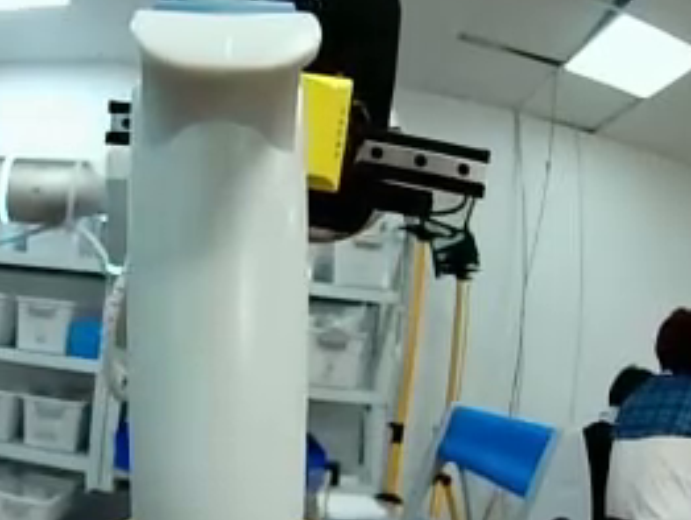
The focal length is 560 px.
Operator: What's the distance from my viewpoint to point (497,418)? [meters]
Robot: Somewhere near 0.58 meters.
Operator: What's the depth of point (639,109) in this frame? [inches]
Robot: 116 inches, roughly.
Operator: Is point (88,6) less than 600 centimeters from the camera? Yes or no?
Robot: Yes.
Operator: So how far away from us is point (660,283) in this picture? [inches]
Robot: Depth: 128 inches.
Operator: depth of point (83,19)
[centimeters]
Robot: The camera is 245 centimeters from point (83,19).
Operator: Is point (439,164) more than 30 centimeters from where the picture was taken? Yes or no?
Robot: No.
